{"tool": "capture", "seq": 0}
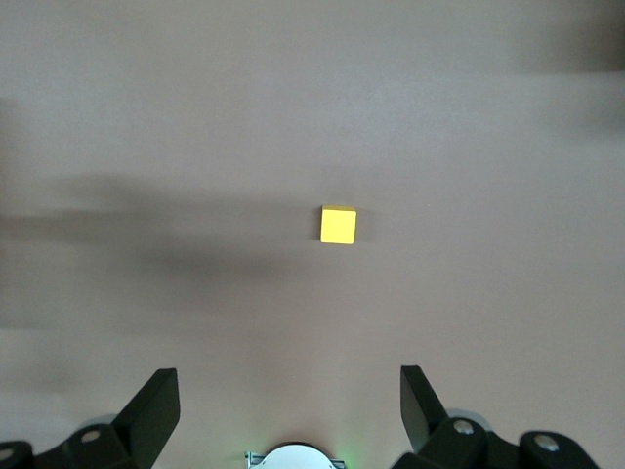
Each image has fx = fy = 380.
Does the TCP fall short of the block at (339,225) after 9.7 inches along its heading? Yes
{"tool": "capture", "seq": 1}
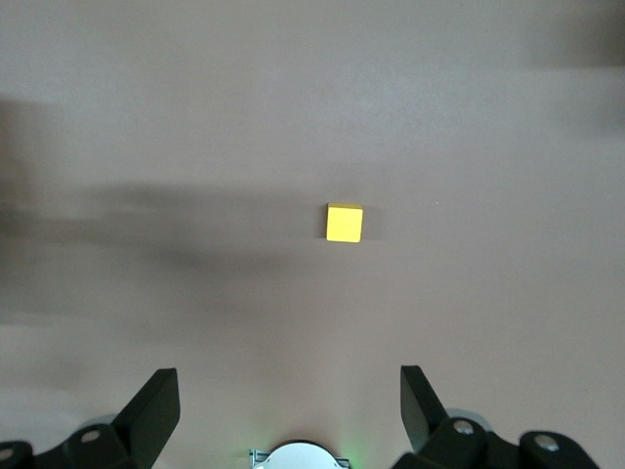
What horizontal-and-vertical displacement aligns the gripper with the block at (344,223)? Right: 2.2 inches, then up: 1.3 inches
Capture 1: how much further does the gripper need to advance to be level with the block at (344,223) Roughly 15.3 inches
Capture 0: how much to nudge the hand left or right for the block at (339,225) Right: 2.0 inches
